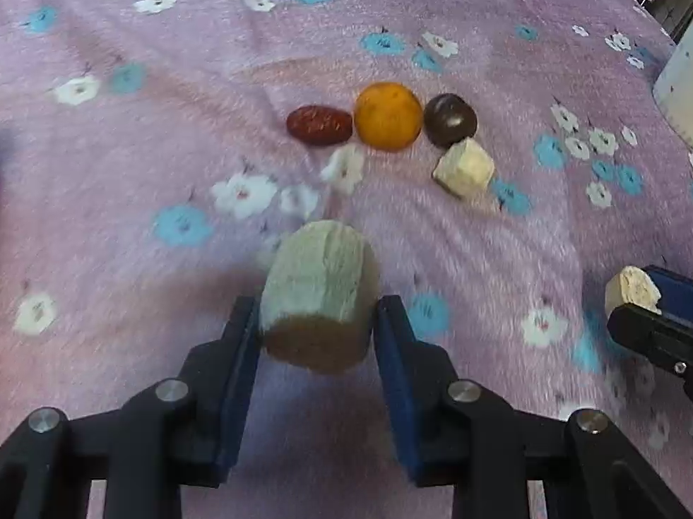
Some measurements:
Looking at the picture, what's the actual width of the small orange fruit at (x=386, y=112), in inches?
about 1.2in
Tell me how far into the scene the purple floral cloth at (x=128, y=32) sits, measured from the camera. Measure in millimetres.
about 224mm
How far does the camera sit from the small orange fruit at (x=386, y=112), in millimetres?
about 185mm
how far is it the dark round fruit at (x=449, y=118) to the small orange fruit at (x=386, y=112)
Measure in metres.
about 0.036m
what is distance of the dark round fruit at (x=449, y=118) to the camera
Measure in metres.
about 0.199m
